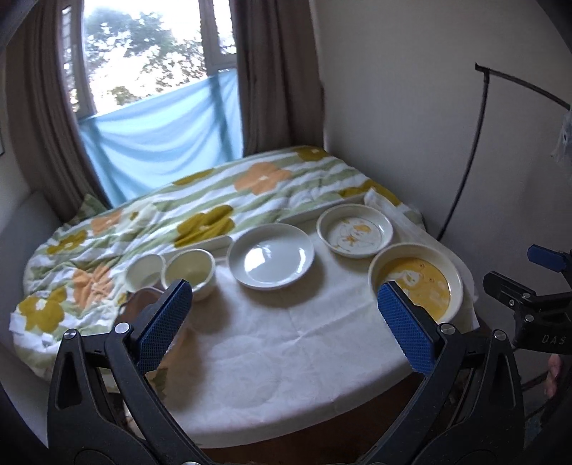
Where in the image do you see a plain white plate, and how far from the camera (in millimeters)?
(271, 260), 471 millimeters

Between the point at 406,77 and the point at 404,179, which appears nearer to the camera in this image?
the point at 406,77

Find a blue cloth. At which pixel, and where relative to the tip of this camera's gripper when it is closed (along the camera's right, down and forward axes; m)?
[161,132], offset (-0.832, -0.616, 1.078)

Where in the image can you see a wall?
(411, 107)

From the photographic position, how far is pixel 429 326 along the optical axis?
2.70 inches

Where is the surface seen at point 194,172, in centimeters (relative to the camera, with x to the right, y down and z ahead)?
(-65.7, -34.0, 144.5)

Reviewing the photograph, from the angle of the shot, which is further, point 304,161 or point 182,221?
point 304,161

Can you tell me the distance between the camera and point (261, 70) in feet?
3.784

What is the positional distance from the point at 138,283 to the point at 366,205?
647mm

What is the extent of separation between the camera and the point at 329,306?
36.4cm

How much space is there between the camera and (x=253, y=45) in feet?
3.450

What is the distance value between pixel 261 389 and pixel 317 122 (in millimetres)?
1585

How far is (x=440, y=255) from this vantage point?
36.0cm

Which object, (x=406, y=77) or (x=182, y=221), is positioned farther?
(x=182, y=221)

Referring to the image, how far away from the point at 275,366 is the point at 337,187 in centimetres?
90.9

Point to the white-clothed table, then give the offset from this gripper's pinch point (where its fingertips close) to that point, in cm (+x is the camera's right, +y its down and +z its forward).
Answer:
[272, 351], offset (-2.3, 17.5, 17.7)

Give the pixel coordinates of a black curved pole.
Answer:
(476, 143)

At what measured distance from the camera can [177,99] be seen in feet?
3.808

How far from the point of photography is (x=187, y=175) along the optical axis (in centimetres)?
142.5

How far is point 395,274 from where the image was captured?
383 millimetres

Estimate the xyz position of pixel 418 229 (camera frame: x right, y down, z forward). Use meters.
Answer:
(0.283, 0.019, 0.410)

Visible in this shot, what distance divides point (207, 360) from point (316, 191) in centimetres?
87.3
